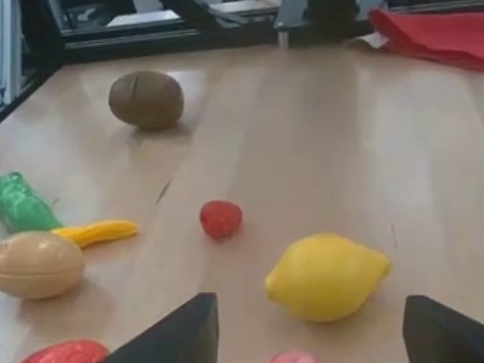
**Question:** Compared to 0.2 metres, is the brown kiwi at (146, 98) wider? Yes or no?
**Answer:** No.

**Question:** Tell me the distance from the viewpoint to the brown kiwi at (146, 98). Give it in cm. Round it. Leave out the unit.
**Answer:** 40

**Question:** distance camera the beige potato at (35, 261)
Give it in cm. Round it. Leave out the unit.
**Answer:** 26

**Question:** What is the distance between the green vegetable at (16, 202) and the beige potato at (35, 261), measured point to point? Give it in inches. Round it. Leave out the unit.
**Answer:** 3

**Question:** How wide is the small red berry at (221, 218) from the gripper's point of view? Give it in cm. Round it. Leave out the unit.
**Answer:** 3

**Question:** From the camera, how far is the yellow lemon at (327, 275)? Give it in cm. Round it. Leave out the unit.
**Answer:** 22

